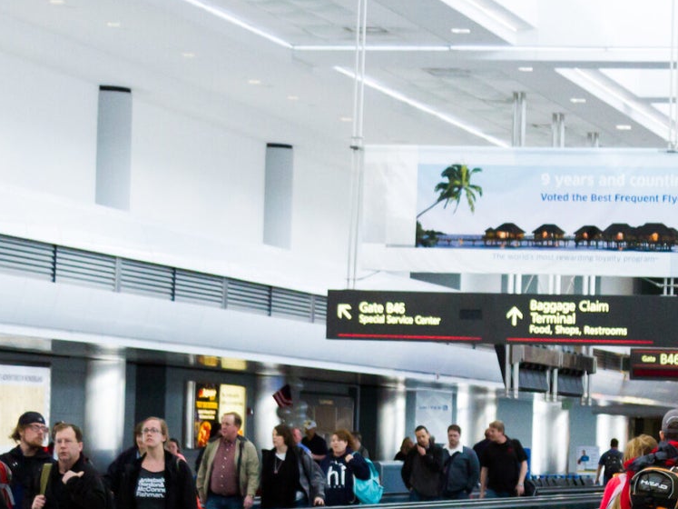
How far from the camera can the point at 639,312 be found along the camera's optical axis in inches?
853

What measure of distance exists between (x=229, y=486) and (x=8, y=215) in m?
7.41

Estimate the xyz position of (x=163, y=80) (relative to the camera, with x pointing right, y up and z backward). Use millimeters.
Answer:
(-2436, 2427, -28544)

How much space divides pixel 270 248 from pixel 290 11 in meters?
8.95

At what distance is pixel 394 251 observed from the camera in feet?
67.4

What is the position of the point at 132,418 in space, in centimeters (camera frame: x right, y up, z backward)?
(-299, -239, -2972)

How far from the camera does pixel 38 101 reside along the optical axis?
28145 millimetres

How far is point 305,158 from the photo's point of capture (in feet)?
117

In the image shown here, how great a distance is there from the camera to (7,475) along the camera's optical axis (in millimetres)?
12798

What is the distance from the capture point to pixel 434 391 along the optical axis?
41.1 m

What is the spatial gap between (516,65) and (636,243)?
14.4ft

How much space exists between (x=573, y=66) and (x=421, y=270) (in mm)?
4471

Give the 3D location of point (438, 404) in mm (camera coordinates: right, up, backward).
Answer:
(2094, -3152, -42286)

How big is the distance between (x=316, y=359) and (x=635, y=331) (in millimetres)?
10003

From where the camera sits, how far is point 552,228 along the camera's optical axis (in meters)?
20.1

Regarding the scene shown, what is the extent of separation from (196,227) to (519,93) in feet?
25.7

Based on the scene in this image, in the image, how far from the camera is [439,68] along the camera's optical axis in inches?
959

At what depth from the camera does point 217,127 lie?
32621 mm
